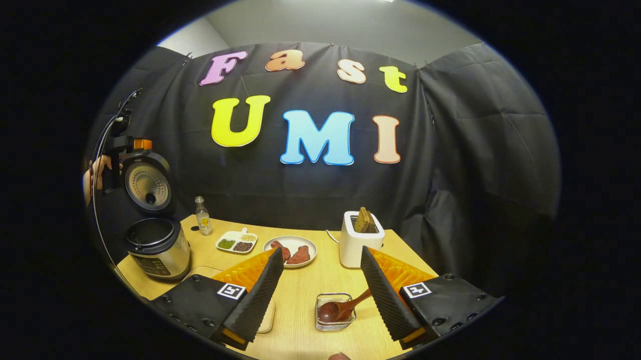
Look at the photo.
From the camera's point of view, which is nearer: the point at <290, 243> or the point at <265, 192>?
the point at <290, 243>
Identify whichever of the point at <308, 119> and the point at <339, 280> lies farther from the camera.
the point at <308, 119>
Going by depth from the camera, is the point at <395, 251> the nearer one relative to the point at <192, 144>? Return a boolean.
true
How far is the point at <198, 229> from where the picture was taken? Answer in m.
approximately 0.586 meters
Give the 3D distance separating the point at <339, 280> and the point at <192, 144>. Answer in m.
approximately 1.038 meters
